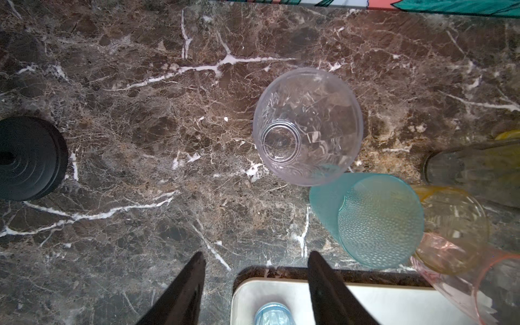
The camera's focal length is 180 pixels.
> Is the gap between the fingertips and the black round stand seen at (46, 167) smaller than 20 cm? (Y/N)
N.
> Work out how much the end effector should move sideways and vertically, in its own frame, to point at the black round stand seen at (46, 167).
29.1 cm left, then 3.8 cm down.
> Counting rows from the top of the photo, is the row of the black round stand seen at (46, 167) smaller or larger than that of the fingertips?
Smaller.
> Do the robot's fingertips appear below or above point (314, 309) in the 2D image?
Above.
